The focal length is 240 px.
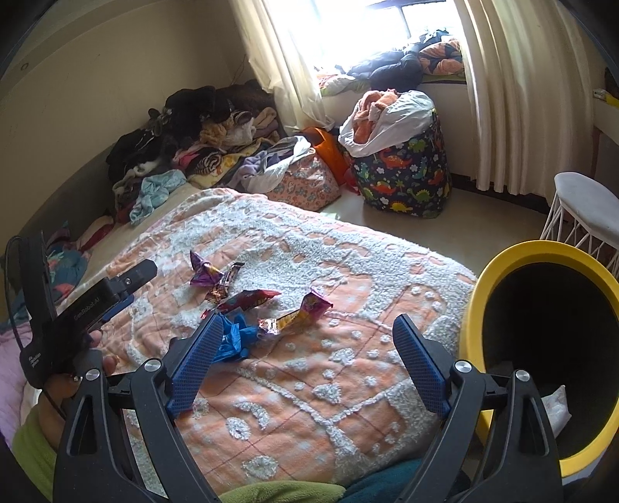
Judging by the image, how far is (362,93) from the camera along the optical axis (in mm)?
1253

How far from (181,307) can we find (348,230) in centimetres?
28.6

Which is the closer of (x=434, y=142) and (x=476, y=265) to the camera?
(x=476, y=265)

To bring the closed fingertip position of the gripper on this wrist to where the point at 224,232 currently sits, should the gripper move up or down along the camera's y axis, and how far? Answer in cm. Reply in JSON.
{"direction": "up", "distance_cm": 7.9}

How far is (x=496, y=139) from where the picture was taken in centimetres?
72.7

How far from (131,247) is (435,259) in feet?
2.78

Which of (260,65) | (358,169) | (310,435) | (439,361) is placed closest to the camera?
(439,361)

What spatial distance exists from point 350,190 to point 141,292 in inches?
55.31

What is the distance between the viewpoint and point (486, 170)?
0.85 m

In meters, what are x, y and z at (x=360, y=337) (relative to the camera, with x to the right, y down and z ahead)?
(0.051, 0.081, 0.218)

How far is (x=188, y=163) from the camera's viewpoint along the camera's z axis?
1.45m

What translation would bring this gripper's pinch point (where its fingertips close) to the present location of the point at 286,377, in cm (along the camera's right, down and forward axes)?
(-2.1, 8.1, 7.4)

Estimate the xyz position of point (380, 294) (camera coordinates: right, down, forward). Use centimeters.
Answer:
(8.1, 4.5, 25.4)

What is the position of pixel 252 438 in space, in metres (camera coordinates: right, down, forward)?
(-0.049, 0.163, 0.157)

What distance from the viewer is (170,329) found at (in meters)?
0.28

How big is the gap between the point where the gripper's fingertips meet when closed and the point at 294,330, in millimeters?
115

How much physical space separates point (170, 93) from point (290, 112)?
135.8cm

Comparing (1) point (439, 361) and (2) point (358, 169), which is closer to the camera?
(1) point (439, 361)

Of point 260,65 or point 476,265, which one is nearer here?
point 476,265

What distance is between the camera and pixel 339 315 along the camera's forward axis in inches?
9.63

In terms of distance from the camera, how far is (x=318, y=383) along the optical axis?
0.630 ft

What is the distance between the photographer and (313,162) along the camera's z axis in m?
1.38

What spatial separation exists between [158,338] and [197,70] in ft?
8.75

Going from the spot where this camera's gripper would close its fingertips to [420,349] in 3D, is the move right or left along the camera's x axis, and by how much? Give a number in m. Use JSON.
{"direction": "right", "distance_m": 0.045}

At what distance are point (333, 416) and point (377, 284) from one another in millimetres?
153

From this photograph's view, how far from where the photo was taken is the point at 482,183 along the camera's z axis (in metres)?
0.91

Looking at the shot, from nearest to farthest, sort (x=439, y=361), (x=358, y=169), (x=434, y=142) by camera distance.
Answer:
(x=439, y=361) < (x=434, y=142) < (x=358, y=169)
